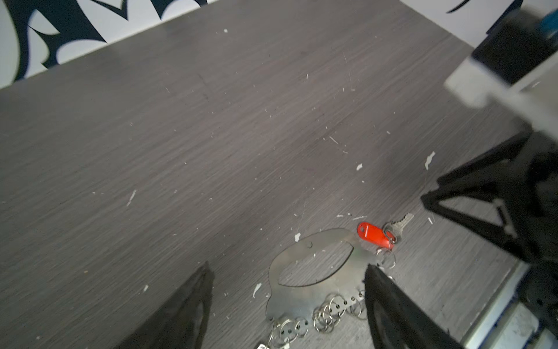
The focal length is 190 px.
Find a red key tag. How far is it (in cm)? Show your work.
Position in the image: (370, 233)
Endpoints: (357, 228), (391, 241)
Size in pixels = √((391 − 357)² + (241 − 228)²) = 36 px
Physical size ≈ 4.6 cm
Depth = focal length × physical size / size in pixels = 190 × 4.6 / 36 = 24.3 cm
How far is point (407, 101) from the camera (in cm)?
34.9
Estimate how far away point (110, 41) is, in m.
0.43
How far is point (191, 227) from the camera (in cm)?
26.4
